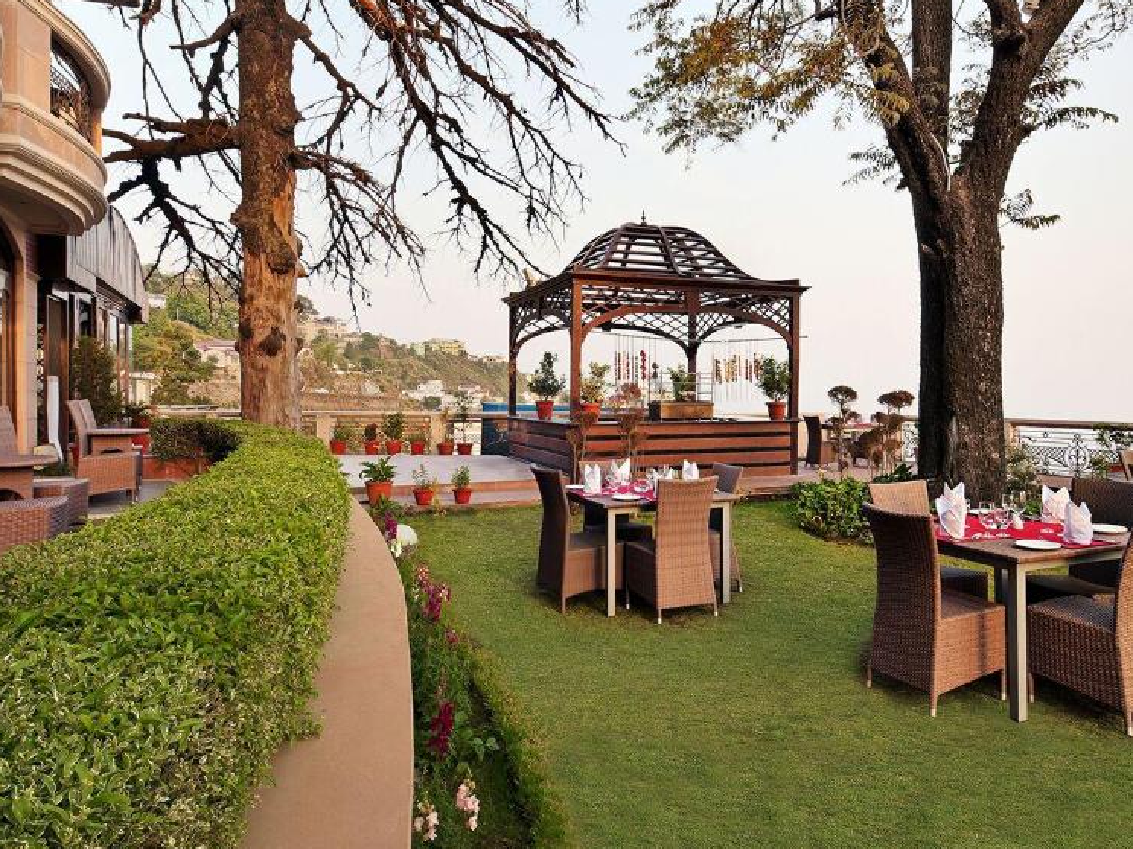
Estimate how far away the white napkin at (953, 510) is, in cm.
463.3
